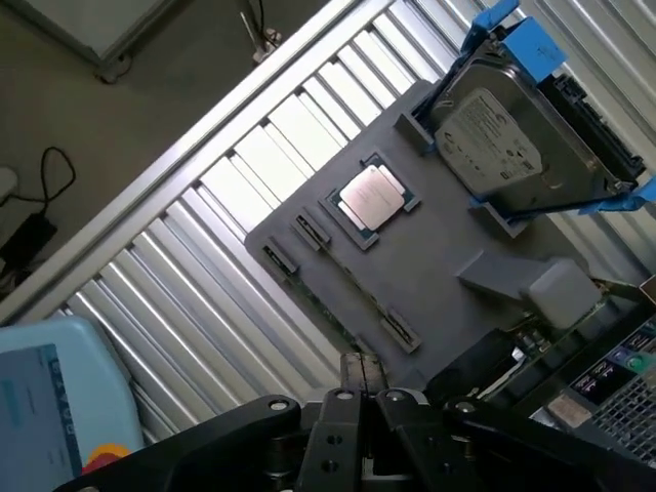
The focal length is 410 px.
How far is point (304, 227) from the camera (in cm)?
31.2
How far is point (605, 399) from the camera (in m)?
0.292
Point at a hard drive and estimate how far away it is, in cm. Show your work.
Pixel: (529, 148)
Endpoints: (458, 63), (582, 204)
Size in pixels = sqrt((582 - 458)^2 + (204 - 63)^2) = 188 px
Actual size ≈ 10.3 cm
Distance = focal length * actual size / size in pixels = 410 * 10.3 / 188 = 22.5 cm
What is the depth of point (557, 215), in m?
0.343
